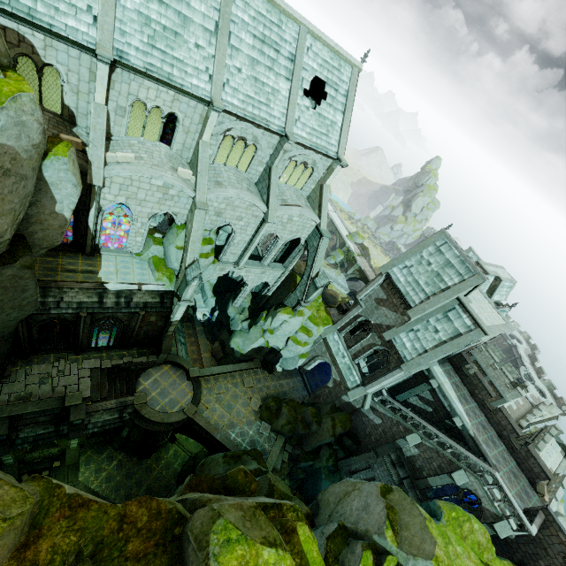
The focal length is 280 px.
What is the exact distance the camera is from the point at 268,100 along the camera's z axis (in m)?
20.2

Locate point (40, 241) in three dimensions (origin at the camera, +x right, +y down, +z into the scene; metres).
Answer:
(-11.48, -1.94, 13.38)

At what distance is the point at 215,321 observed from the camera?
39.9 m

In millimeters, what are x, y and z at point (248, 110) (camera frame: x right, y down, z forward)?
(-2342, -11894, 19469)

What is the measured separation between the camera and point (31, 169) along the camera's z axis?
10352 millimetres

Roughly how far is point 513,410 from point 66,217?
209 ft

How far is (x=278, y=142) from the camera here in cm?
2202

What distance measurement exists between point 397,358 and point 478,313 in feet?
24.8

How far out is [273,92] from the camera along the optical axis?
66.7ft

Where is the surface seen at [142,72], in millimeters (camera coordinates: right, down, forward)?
(-7701, -11539, 15547)

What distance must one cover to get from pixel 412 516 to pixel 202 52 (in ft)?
91.8

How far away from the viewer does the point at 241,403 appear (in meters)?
28.3

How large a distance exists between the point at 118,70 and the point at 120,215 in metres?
8.06

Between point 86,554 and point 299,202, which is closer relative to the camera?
point 86,554

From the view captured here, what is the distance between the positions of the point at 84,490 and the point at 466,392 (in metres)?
35.4

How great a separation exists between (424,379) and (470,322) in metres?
7.18

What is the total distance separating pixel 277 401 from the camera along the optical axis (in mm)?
29203

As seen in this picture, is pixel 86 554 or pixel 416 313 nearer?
pixel 86 554

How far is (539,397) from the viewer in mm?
54562

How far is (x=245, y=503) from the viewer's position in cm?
912

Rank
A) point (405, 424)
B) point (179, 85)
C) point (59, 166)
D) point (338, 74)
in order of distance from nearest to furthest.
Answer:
point (59, 166) → point (179, 85) → point (338, 74) → point (405, 424)

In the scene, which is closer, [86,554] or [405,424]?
[86,554]

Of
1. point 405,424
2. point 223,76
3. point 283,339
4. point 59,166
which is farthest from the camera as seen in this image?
point 283,339
